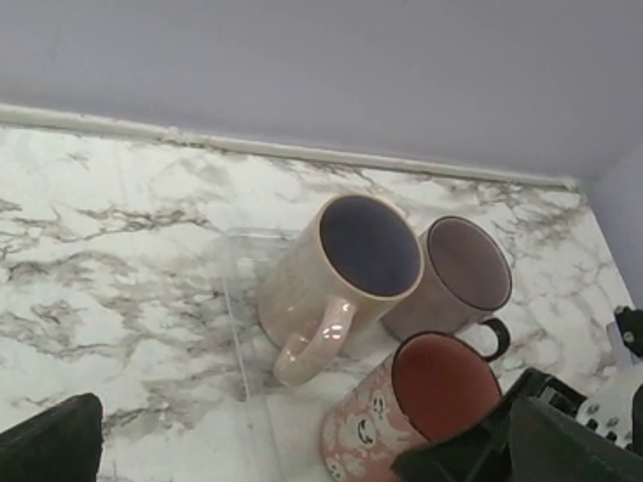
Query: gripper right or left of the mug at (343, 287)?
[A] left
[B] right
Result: A
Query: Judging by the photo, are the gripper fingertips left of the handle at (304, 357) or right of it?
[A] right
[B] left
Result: A
